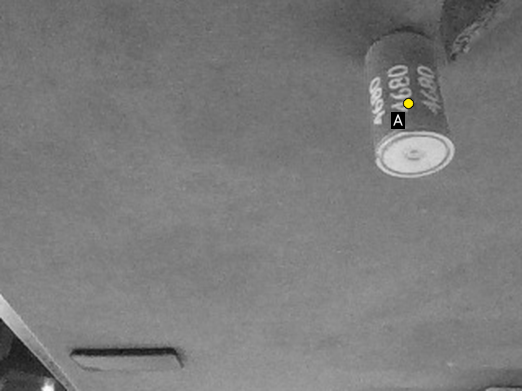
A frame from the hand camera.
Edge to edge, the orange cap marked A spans 4.2 centimeters.
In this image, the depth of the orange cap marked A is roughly 37.1 centimeters.
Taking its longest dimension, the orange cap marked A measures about 9.0 centimeters.
